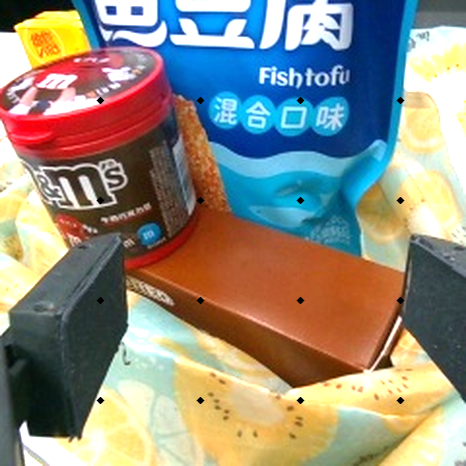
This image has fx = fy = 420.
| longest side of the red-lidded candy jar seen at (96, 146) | 8.6cm |
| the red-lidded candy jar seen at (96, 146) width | 5.7cm |
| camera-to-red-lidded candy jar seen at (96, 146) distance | 14.4cm |
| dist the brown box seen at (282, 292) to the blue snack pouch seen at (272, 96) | 7.9cm |
